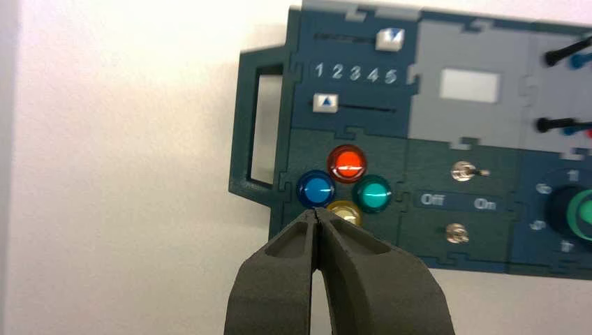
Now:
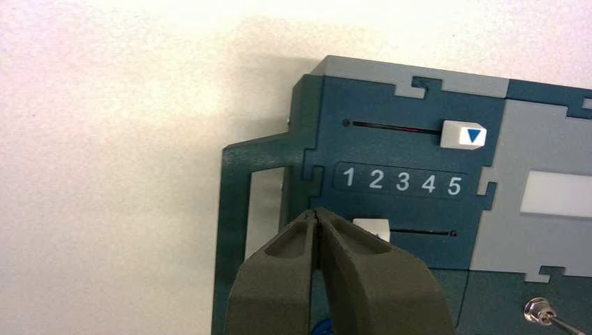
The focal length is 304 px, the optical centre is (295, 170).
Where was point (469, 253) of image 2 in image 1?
[406, 125]
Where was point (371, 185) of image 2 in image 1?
[333, 75]
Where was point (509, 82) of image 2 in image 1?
[421, 12]
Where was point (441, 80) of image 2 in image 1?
[374, 11]
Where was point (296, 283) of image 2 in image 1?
on the gripper
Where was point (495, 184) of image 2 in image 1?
[419, 76]
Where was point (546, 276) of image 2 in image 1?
[466, 145]
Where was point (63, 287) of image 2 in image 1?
[125, 190]
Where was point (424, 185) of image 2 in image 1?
[369, 76]
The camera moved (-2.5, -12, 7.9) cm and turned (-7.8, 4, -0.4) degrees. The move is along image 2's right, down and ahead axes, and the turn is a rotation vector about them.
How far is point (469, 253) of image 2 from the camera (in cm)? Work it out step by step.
Same point in image 1: (406, 125)
Lens distortion: small
With the camera's turn undone = (406, 125) rotated by (7.8, -4, 0.4) degrees = (386, 84)
Disparity in y = 84 - 253 = -169 px
Pixels from centre = 84 - 170 = -86 px
Depth = (focal length · move down - pixels from centre · move ahead) / disparity = (304 · (-12) - (-86) · 7.9) / (-169) = (-3648 - (-679.4)) / (-169) = -2968.6 / (-169) = 17.6 cm
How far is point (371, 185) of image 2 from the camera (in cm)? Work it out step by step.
Same point in image 1: (333, 75)
Lens distortion: small
With the camera's turn undone = (333, 75) rotated by (7.8, -4, 0.4) degrees = (314, 28)
Disparity in y = 28 - 185 = -157 px
Pixels from centre = 28 - 170 = -142 px
Depth = (focal length · move down - pixels from centre · move ahead) / disparity = (304 · (-12) - (-142) · 7.9) / (-157) = (-3648 - (-1121.8)) / (-157) = -2526.2 / (-157) = 16.1 cm
